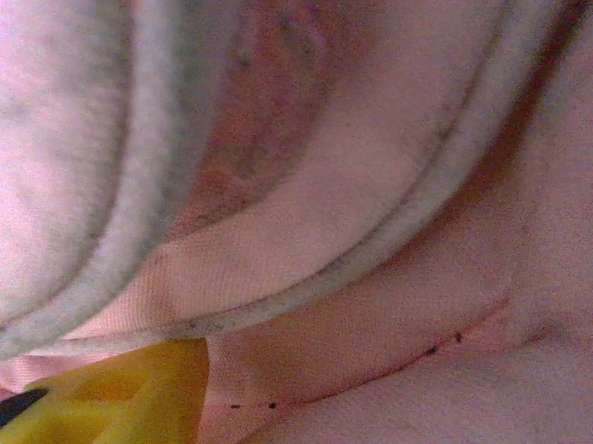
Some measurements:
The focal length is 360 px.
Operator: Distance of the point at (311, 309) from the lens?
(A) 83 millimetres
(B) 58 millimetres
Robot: (A)
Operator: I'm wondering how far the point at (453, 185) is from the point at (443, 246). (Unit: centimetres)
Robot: 1.7 centimetres
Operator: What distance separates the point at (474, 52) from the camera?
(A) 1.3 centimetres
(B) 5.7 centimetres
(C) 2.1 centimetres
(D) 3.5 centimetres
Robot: (B)
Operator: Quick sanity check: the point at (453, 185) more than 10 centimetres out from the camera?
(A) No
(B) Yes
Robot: (A)
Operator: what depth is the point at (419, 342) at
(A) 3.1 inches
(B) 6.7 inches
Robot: (A)
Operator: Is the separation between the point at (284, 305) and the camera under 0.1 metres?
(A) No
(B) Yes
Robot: (B)
